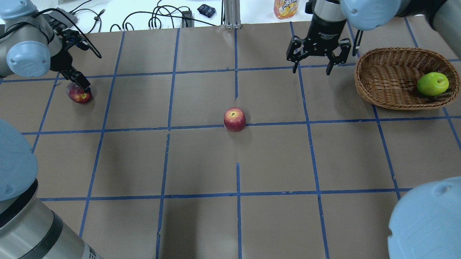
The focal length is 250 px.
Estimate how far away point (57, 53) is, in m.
0.690
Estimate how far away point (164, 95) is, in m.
0.950
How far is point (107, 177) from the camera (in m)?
0.831
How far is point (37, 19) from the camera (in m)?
0.592
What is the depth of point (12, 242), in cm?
31.6
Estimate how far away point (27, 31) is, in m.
0.556
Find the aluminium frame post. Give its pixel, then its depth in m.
(231, 7), 0.969 m
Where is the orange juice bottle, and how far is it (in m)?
(282, 9), 1.152 m
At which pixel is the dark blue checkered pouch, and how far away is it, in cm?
(208, 11), 120.9 cm
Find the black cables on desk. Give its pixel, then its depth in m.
(164, 17), 1.231 m
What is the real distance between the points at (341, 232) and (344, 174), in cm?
17.5
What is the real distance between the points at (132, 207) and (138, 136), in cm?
24.4
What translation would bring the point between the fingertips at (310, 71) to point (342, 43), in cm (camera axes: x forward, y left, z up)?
-8.8, -4.9, 4.8
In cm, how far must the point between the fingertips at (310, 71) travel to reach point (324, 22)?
17.3
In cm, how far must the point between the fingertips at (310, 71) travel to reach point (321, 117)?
23.4
